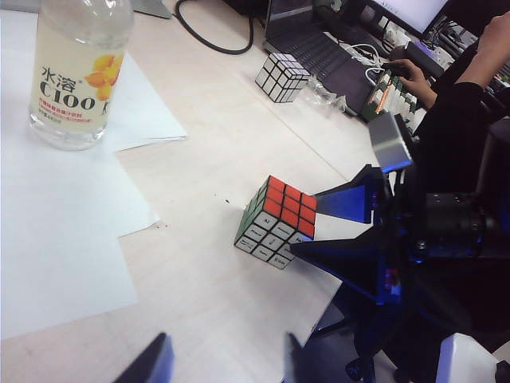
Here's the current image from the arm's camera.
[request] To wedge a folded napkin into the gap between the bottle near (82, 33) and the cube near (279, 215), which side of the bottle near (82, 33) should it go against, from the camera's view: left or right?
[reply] right
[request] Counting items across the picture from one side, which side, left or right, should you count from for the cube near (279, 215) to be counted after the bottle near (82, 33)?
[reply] left
